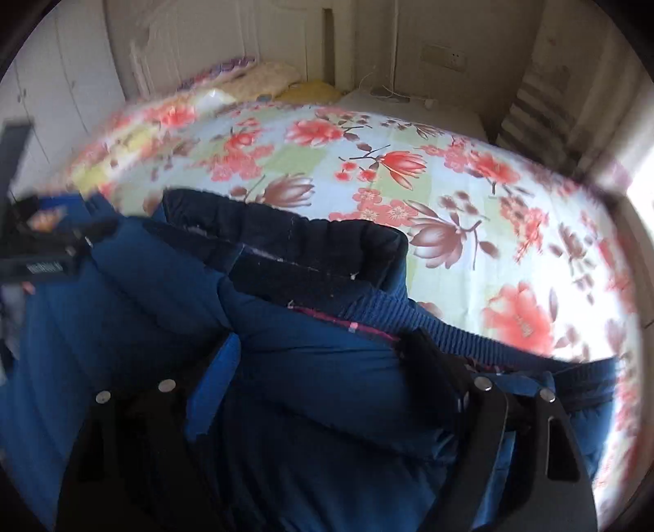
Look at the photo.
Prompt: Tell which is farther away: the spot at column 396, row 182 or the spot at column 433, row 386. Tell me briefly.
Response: It would be the spot at column 396, row 182.

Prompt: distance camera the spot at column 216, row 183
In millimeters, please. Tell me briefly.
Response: It's 235 millimetres away.

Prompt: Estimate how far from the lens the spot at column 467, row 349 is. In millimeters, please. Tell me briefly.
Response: It's roughly 108 millimetres from the lens.

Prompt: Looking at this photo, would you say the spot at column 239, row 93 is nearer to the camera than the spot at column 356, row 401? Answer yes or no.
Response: no

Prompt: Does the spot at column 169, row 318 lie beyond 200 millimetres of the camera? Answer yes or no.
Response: no

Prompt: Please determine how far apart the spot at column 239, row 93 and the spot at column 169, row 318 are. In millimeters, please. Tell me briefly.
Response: ~845 millimetres

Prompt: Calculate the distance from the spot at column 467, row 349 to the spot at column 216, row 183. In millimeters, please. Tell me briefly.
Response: Best guess: 260 millimetres.

